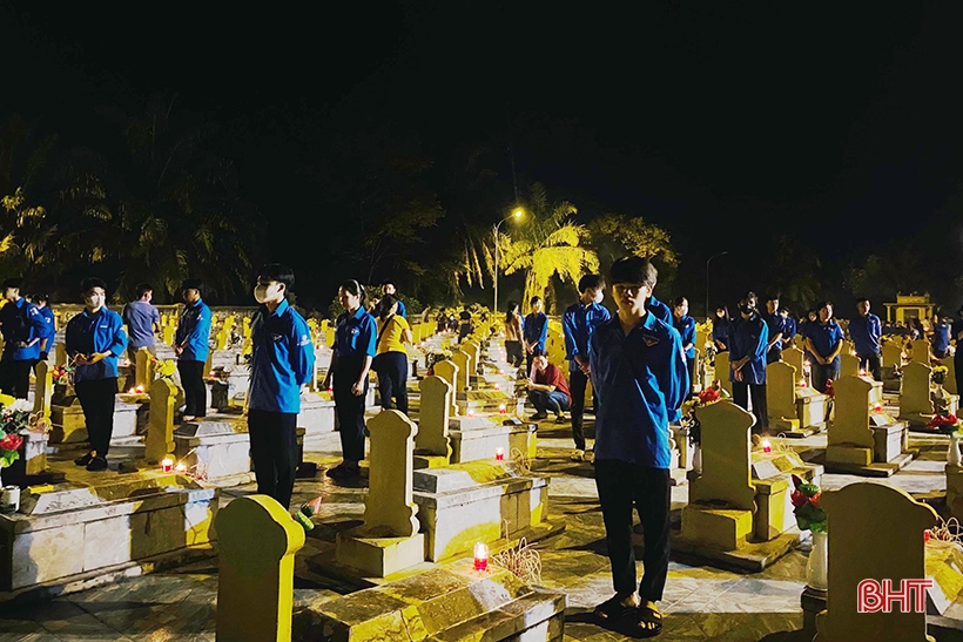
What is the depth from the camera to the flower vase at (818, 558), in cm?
394.5
